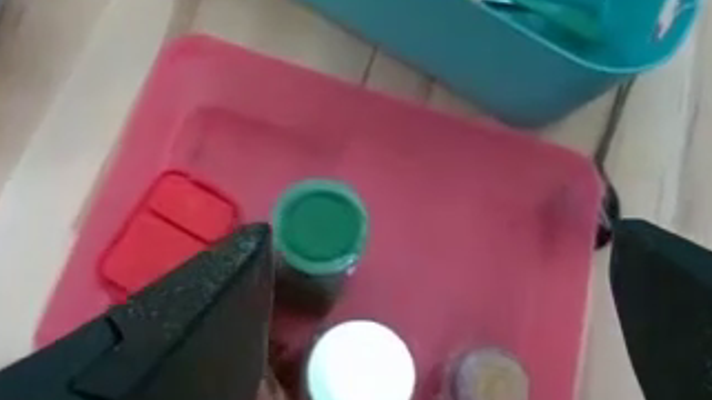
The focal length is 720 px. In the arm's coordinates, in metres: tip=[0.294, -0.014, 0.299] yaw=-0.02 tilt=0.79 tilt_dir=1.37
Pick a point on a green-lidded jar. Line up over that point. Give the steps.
Green-lidded jar: at (318, 216)
Spot straight below the gripper: (317, 374)
Error right in the image ≈ -0.001 m
Error up in the image ≈ 0.066 m
Image right, in the arm's axes = (cos(yaw), sin(yaw)) = (cos(-0.02), sin(-0.02)) = (1.000, -0.020)
Image up, in the arm's axes = (-sin(yaw), cos(yaw)) = (0.020, 1.000)
Move = error right × image right + error up × image up = -0.001 × (1.000, -0.020) + 0.066 × (0.020, 1.000) = (0.000, 0.066) m
Goal = tip + move = (0.294, -0.014) + (0.000, 0.066) = (0.294, 0.052) m
Length of the move = √(0.000² + 0.066²) = 0.066 m
Lined up before moving (within 0.02 m)? 0.066 ≥ 0.02, so no
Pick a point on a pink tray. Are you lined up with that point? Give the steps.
Pink tray: at (480, 196)
Spot straight below the gripper: (317, 374)
Error right in the image ≈ 0.109 m
Error up in the image ≈ 0.117 m
Image right, in the arm's axes = (cos(yaw), sin(yaw)) = (cos(-0.02), sin(-0.02)) = (1.000, -0.020)
Image up, in the arm's axes = (-sin(yaw), cos(yaw)) = (0.020, 1.000)
Move = error right × image right + error up × image up = 0.109 × (1.000, -0.020) + 0.117 × (0.020, 1.000) = (0.111, 0.115) m
Goal = tip + move = (0.294, -0.014) + (0.111, 0.115) = (0.405, 0.101) m
Length of the move = √(0.111² + 0.115²) = 0.160 m
Lined up (within 0.02 m)? 0.160 ≥ 0.02, so no
